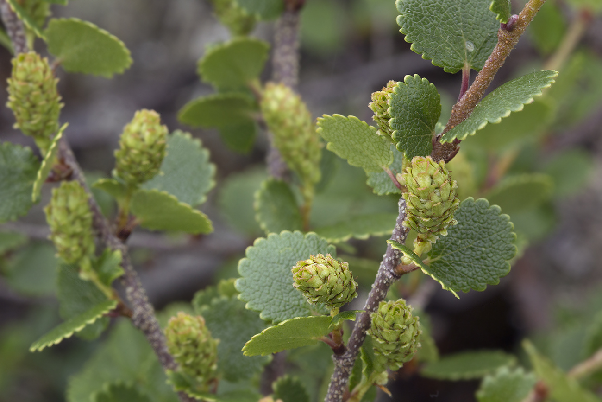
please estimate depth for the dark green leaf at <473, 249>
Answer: Estimated at 9.2 centimeters.
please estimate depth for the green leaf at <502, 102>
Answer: Estimated at 8.3 centimeters.
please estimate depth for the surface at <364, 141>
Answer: Estimated at 9.1 centimeters.
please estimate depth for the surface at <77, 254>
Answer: Estimated at 10.6 centimeters.
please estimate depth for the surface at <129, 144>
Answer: Estimated at 10.3 centimeters.
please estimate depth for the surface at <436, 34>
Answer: Estimated at 9.0 centimeters.
